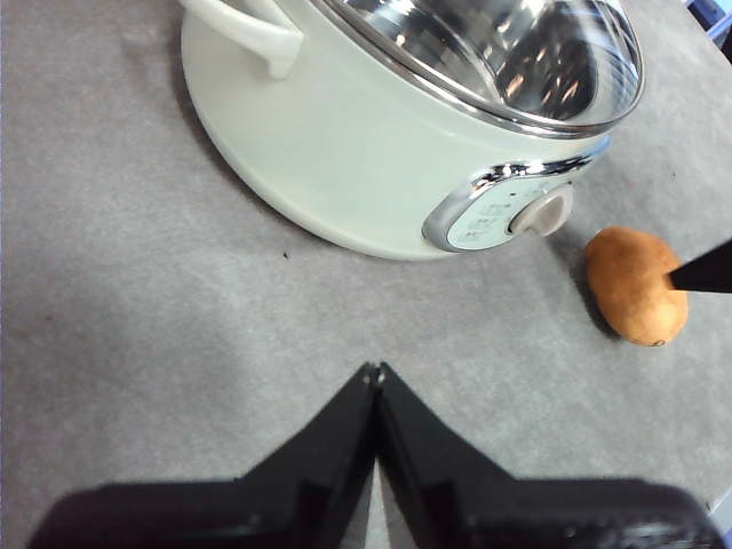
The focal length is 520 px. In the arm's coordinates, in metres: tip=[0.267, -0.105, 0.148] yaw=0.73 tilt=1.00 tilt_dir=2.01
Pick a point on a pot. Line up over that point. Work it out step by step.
Pot: pixel (378, 160)
Going straight down, the gripper lands at: (253, 485)
Gap right in the picture ≈ 0.019 m
Gap up in the picture ≈ 0.120 m
Picture right, in the arm's axes = (cos(yaw), sin(yaw)) = (cos(0.73), sin(0.73)) = (0.745, 0.667)
Picture up, in the arm's axes = (-sin(yaw), cos(yaw)) = (-0.667, 0.745)
Move = gap right · picture right + gap up · picture up = 0.019 · (0.745, 0.667) + 0.120 · (-0.667, 0.745) = (-0.066, 0.102) m
Goal = tip + move = (0.267, -0.105) + (-0.066, 0.102) = (0.201, -0.003) m
Length of the move = √((-0.066)² + 0.102²) = 0.121 m
Lined up to begin with (within 0.02 m)? 0.121 ≥ 0.02, so no
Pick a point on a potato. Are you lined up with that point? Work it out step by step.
Potato: pixel (637, 285)
Going straight down, the gripper lands at: (253, 485)
Gap right in the picture ≈ 0.248 m
Gap up in the picture ≈ 0.145 m
Picture right, in the arm's axes = (cos(yaw), sin(yaw)) = (cos(0.73), sin(0.73)) = (0.745, 0.667)
Picture up, in the arm's axes = (-sin(yaw), cos(yaw)) = (-0.667, 0.745)
Move = gap right · picture right + gap up · picture up = 0.248 · (0.745, 0.667) + 0.145 · (-0.667, 0.745) = (0.088, 0.273) m
Goal = tip + move = (0.267, -0.105) + (0.088, 0.273) = (0.355, 0.168) m
Length of the move = √(0.088² + 0.273²) = 0.287 m
Lined up (within 0.02 m)? 0.287 ≥ 0.02, so no
